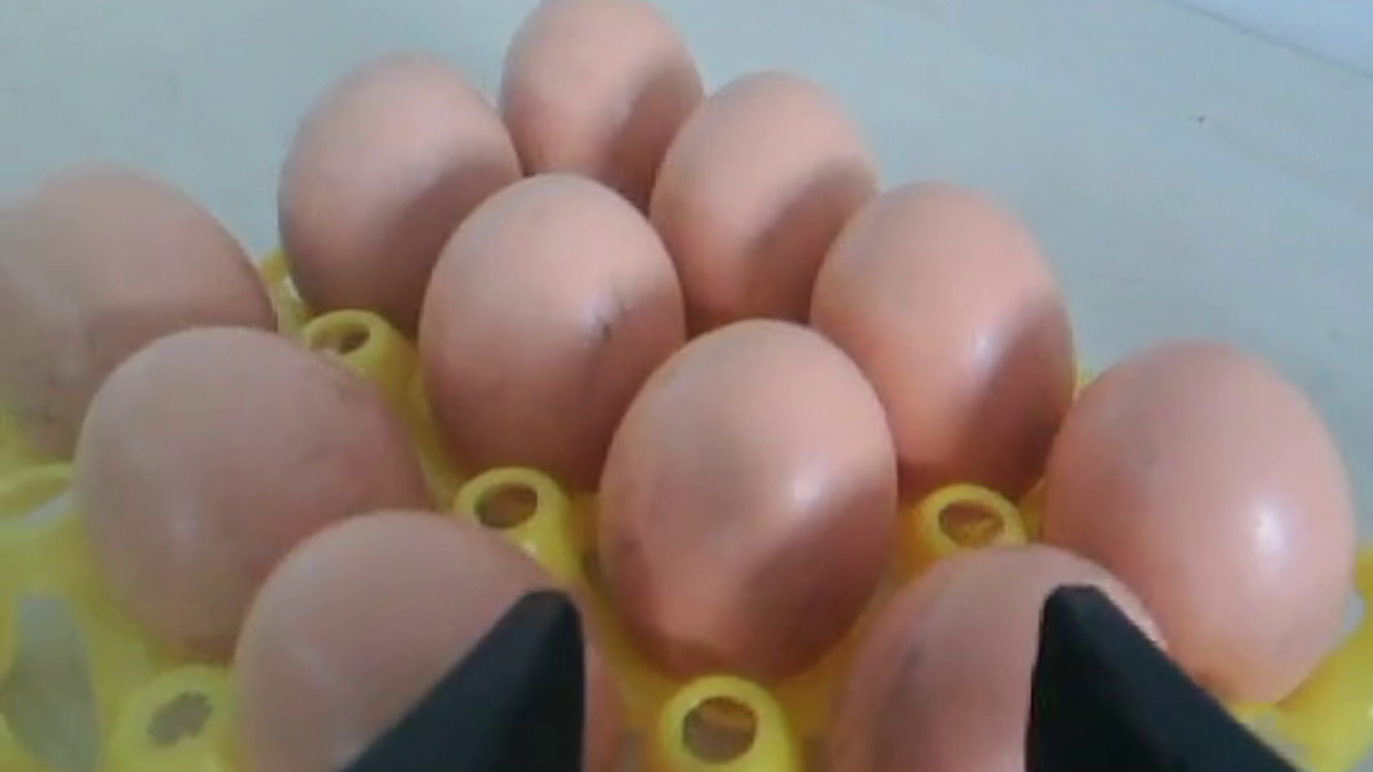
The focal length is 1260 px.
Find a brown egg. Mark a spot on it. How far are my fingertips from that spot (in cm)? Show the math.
Where the fingertips would meet: at (812, 676), depth ≈ 12.0 cm
Brown egg: at (1196, 477), depth ≈ 16.5 cm
Forward = object depth − fingertip depth = 16.5 − 12.0 = 4.5 cm
Right of the fingertips ≈ 5.0 cm
Down from the fingertips ≈ -1.4 cm
Distance = √(forward² + right² + down²) = √(4.5² + 5.0² + (-1.4)²) = 6.9 cm
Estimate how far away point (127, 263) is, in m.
0.196
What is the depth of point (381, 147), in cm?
21.4
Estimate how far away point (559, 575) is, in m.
0.175
